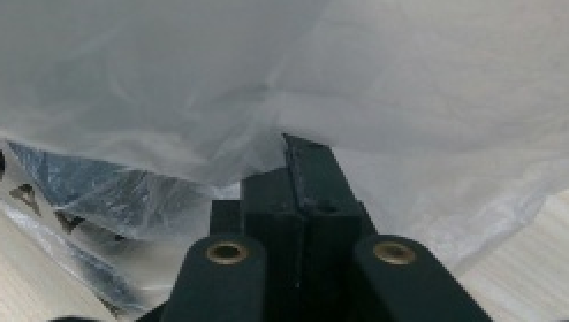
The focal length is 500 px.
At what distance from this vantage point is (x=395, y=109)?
0.498 ft

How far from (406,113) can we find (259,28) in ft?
0.17

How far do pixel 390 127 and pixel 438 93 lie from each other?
0.02m

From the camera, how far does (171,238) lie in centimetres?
14.7

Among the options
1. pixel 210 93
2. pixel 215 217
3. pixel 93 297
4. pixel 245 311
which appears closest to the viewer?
pixel 245 311

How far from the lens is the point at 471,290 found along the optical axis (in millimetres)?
176

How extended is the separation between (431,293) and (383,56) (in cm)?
9.6

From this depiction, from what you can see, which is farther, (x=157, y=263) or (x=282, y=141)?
(x=157, y=263)

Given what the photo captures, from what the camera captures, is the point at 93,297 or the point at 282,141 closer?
the point at 282,141

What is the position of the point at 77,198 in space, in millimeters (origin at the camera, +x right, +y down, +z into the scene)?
(-60, 11, 140)

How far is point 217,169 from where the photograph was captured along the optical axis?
142mm

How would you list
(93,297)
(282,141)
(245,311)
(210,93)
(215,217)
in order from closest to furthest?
(245,311), (215,217), (282,141), (210,93), (93,297)

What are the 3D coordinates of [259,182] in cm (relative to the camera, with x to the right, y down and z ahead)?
(-0.5, 0.4, 9.0)

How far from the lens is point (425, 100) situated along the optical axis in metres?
0.15

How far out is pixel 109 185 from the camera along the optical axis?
0.470 ft

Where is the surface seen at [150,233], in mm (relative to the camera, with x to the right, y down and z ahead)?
(-39, 21, 144)

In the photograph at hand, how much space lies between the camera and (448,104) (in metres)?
0.15

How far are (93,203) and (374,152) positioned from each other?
0.275 feet

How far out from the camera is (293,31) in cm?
14.4

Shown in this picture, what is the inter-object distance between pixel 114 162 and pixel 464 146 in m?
0.11

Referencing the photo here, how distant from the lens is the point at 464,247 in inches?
6.90

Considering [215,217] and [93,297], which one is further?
[93,297]

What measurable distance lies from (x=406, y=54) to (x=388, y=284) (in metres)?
0.10
